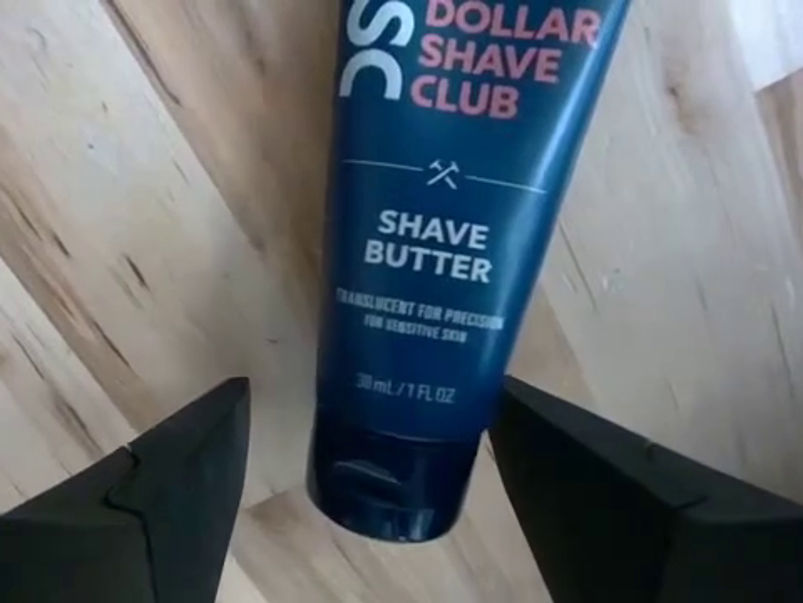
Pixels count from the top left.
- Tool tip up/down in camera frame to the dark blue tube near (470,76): Up.
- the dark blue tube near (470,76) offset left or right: 0.9 cm right.
